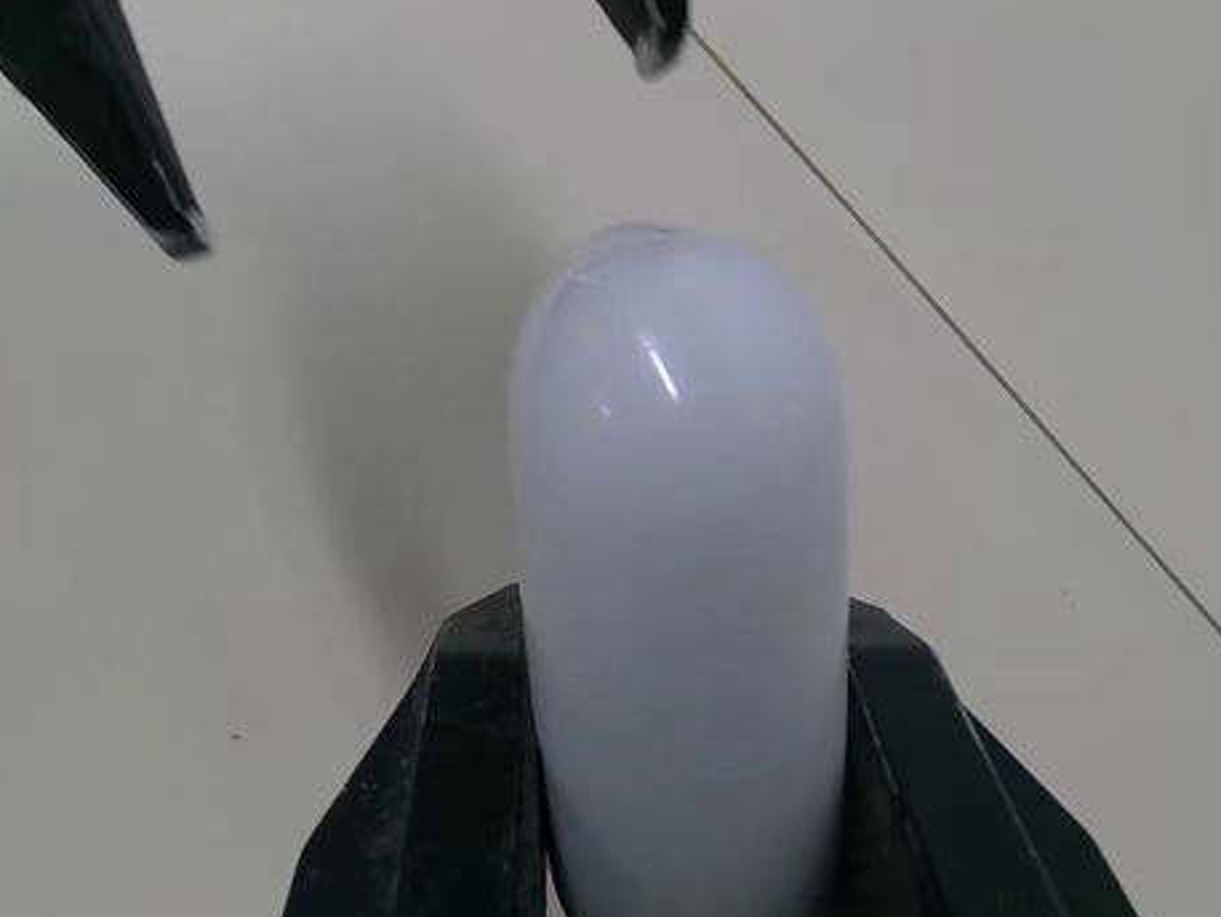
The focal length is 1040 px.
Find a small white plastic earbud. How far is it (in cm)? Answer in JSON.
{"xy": [678, 441], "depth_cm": 6.1}
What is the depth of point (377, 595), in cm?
19.4
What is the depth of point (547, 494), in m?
0.065
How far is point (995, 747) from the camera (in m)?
0.067
